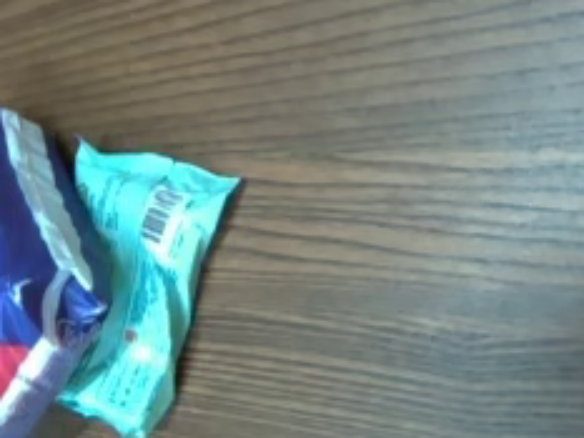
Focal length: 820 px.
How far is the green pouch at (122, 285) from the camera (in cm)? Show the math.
Actual size: about 12.1 cm
Endpoints: (84, 414), (160, 157)
Apparent size = sqrt((160 - 84)^2 + (414 - 157)^2) = 268 px
Distance = focal length * actual size / apparent size = 820 * 12.1 / 268 = 37.0 cm
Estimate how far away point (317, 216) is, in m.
0.354
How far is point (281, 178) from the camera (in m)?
0.362
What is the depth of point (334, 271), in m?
0.350
